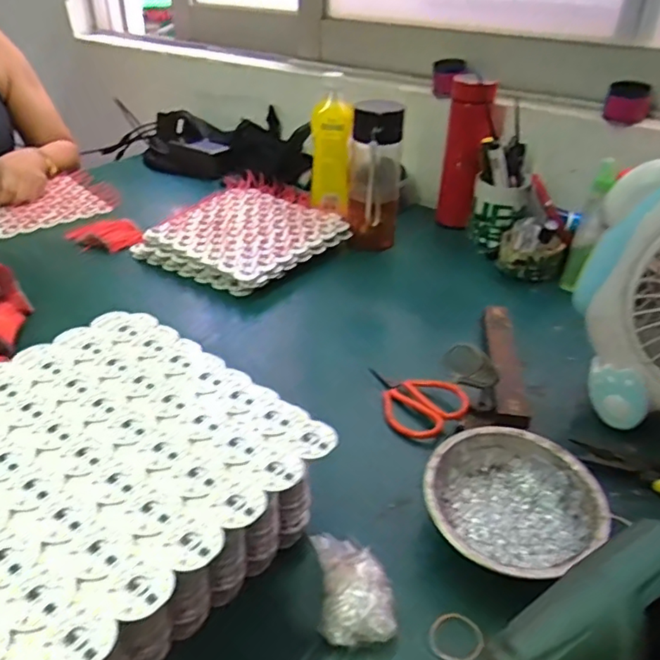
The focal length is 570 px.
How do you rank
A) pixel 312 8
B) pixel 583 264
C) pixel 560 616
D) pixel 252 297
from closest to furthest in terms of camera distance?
pixel 560 616
pixel 583 264
pixel 252 297
pixel 312 8

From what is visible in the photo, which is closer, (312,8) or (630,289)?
(630,289)

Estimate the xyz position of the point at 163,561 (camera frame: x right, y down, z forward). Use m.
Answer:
(-0.080, 0.111, 0.272)

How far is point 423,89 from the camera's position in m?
0.93

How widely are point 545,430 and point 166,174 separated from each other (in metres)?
0.92

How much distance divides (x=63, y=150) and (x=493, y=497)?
1.09 metres

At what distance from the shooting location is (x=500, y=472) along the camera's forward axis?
0.47 meters

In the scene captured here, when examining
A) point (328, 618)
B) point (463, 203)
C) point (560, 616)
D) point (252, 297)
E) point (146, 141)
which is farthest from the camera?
point (146, 141)

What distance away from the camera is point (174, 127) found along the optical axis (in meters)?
1.14

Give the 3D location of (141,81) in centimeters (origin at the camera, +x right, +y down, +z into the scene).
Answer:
(-42.5, -55.9, 127.2)

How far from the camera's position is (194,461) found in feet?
1.07

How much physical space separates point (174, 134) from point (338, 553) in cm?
97.8

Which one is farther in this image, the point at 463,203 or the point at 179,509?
the point at 463,203

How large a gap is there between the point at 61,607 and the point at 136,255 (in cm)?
61.9

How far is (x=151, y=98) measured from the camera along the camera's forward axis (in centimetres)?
128.0

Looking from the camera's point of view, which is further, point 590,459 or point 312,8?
point 312,8

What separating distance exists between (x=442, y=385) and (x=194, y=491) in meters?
0.31

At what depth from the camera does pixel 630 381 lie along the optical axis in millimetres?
495

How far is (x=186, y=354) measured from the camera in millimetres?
410

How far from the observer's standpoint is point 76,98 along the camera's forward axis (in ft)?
4.41

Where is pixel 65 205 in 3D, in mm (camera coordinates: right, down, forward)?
(-449, -212, 962)

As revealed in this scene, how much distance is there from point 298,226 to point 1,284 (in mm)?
386

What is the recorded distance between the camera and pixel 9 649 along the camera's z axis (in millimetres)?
236
